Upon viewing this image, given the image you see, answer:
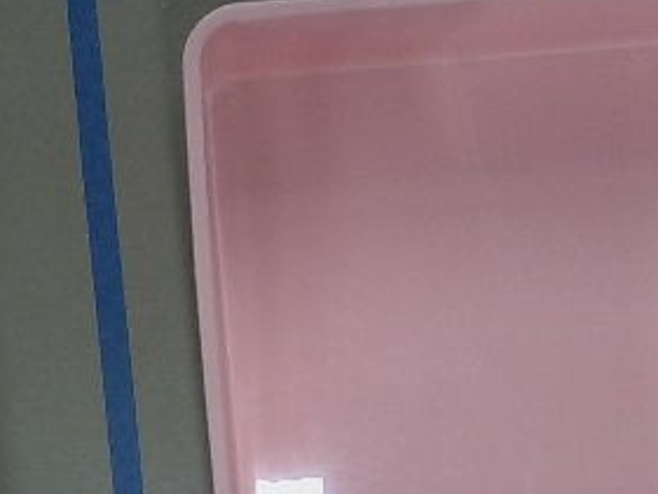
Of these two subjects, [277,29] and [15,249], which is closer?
[277,29]

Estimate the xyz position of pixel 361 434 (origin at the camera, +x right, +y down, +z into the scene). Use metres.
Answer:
(0.010, 0.063, 0.378)

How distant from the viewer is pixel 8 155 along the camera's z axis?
35.5 cm

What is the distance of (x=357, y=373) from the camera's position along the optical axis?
0.376 meters

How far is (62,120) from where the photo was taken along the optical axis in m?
0.357

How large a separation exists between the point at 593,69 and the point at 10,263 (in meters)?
0.209

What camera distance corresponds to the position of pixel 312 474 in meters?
0.376

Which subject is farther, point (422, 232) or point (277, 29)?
point (422, 232)

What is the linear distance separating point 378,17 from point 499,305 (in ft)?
0.439

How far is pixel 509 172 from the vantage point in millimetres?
380

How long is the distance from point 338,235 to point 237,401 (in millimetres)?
66

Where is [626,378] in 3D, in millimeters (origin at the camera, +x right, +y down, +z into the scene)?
(99, 43, 391)

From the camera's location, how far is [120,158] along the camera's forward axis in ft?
1.186

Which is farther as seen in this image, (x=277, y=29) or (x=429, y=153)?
(x=429, y=153)

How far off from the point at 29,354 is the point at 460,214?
0.154 m

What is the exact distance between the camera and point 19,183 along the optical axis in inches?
14.04

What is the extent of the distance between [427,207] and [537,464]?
3.72 inches

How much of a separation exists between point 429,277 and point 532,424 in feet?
0.199

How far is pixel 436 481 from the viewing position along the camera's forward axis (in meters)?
0.383

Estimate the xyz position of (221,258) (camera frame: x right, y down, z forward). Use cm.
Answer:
(-3.6, 0.4, 36.6)

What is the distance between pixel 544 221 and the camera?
38.3 cm
